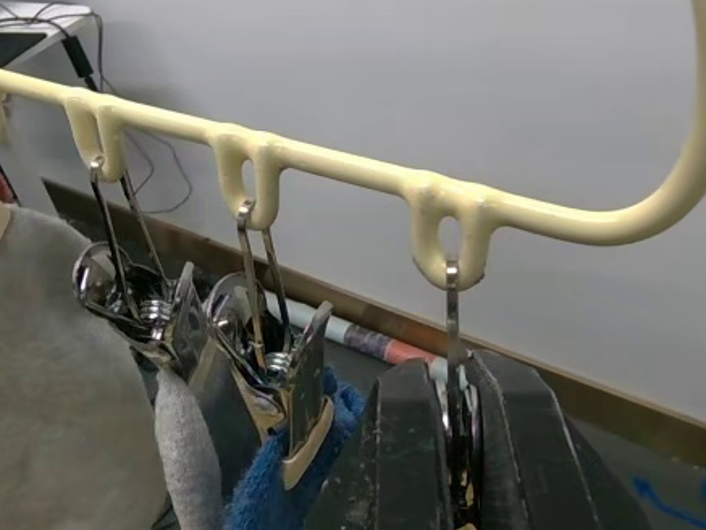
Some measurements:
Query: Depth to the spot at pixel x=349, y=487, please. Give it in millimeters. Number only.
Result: 68
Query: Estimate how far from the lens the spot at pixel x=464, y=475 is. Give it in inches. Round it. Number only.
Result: 3
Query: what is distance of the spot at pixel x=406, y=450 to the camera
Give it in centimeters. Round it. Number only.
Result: 7
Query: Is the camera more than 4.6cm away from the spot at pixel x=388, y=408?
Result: Yes
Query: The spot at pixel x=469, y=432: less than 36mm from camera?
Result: No
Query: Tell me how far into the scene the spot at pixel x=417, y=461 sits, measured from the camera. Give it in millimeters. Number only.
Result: 69
